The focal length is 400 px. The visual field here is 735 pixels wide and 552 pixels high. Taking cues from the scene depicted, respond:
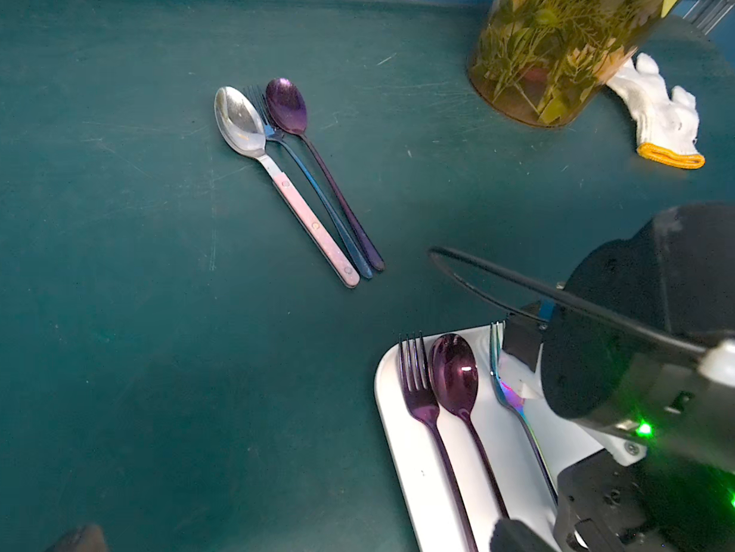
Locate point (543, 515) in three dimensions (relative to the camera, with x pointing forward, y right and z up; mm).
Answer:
(280, 113, -148)

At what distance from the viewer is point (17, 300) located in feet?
0.769

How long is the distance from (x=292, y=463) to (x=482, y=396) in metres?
0.146

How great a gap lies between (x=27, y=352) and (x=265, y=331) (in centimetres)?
15.5

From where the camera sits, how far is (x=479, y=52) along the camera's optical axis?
0.480 meters

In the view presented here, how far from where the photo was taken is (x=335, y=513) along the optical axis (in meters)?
0.240

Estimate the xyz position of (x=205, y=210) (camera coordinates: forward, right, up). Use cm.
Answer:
(31.1, -13.4, 4.9)

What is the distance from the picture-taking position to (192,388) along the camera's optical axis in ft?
0.805

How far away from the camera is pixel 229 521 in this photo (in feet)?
0.716

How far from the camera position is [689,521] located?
18.8 centimetres

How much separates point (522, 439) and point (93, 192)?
14.42 inches

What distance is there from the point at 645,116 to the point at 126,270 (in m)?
0.574

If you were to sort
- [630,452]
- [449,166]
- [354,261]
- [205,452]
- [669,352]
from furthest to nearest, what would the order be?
[449,166]
[354,261]
[205,452]
[630,452]
[669,352]

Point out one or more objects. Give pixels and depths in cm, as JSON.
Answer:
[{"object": "purple fork", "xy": [418, 385], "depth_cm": 28.8}, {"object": "purple spoon", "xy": [455, 371], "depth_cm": 29.1}]

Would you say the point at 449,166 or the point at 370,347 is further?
the point at 449,166

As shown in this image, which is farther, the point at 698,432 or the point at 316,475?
the point at 316,475

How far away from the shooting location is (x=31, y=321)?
231 millimetres

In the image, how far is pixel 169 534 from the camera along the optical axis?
8.10 inches
